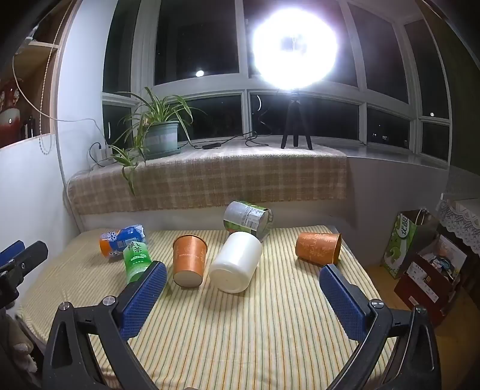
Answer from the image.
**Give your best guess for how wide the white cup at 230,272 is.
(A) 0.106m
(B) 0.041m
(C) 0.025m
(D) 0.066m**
D

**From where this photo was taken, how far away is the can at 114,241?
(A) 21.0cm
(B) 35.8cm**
B

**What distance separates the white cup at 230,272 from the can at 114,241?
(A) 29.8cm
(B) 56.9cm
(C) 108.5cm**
A

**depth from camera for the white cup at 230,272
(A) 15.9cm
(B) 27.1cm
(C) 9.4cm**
B

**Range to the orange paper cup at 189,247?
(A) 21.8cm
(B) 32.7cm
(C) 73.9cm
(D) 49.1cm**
B

